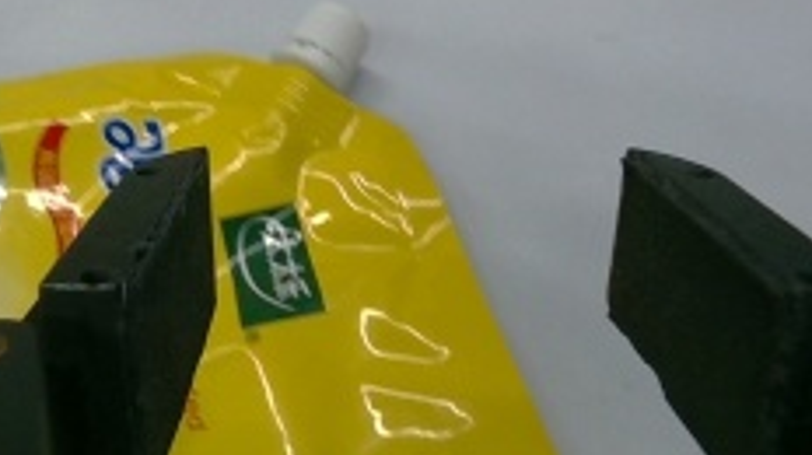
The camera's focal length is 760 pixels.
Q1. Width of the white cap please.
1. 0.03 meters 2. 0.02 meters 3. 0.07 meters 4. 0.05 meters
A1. 2. 0.02 meters

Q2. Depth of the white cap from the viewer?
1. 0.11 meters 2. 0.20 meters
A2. 2. 0.20 meters

